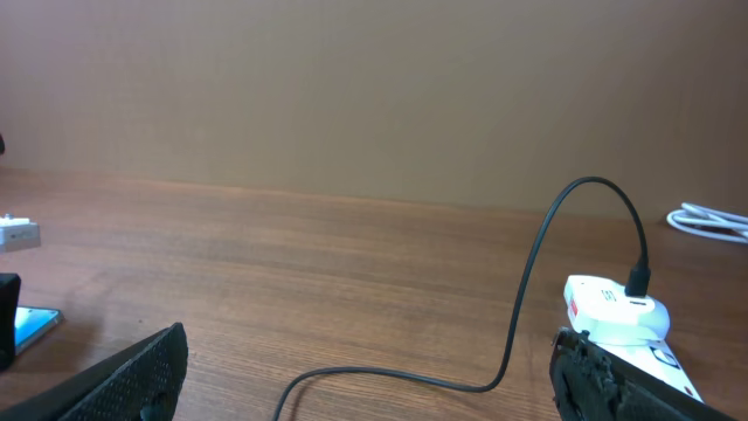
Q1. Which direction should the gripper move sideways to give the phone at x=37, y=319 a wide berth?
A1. right

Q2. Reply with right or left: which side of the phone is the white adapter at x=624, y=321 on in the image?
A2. right

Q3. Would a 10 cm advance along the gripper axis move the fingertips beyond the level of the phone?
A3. no

